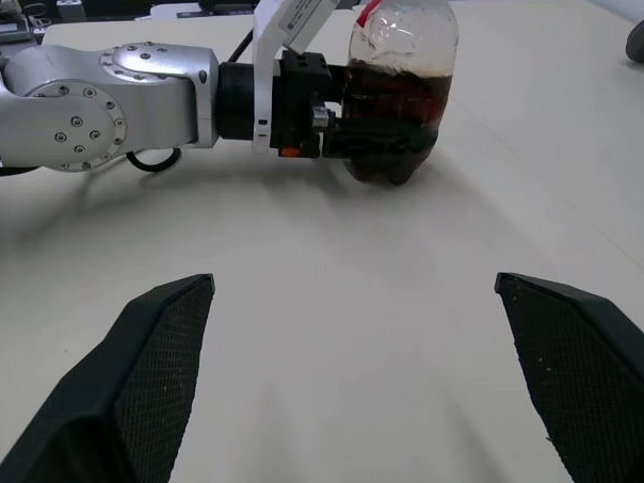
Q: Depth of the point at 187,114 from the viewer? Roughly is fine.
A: The camera is 0.26 m from the point at 187,114.
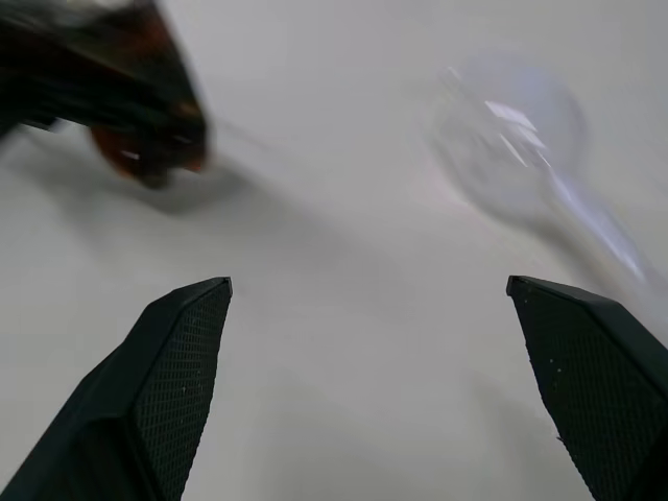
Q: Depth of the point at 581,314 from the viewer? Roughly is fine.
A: The camera is 0.07 m from the point at 581,314.
